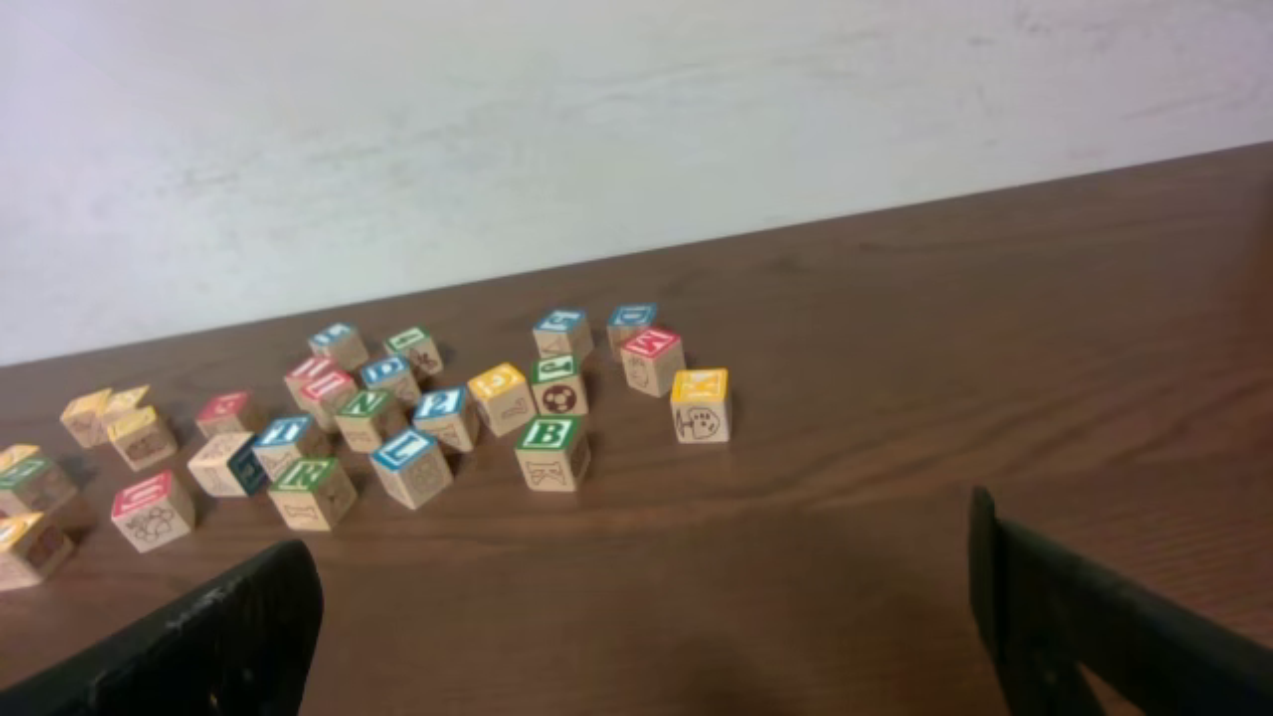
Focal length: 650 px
Q: To shift a digital zoom from framing the block near (553, 456) to framing the cube near (311, 490), which horizontal direction must the view pan in the image, right or left?
A: left
Q: After a horizontal flip of the picture, would the block near (553, 456) sit further to the right or left than the cube near (311, 490)?
A: left
